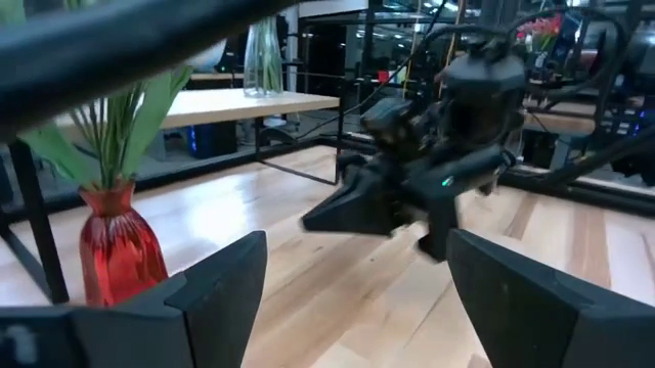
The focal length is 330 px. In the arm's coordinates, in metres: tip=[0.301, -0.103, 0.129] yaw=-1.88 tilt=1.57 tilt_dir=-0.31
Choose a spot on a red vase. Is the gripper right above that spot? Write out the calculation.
Red vase: at (124, 267)
Where the gripper would land: below the picture
Gap right in the picture ≈ -0.154 m
Gap up in the picture ≈ 0.115 m
Picture right, in the arm's axes = (cos(yaw), sin(yaw)) = (cos(-1.88), sin(-1.88)) = (-0.304, -0.953)
Picture up, in the arm's axes = (-sin(yaw), cos(yaw)) = (0.953, -0.304)
Move = gap right · picture right + gap up · picture up = -0.154 · (-0.304, -0.953) + 0.115 · (0.953, -0.304) = (0.156, 0.112) m
Goal = tip + move = (0.301, -0.103) + (0.156, 0.112) = (0.457, 0.009) m
Distance to move = √(0.156² + 0.112²) = 0.192 m
Lined up (within 0.02 m)? 0.192 ≥ 0.02, so no
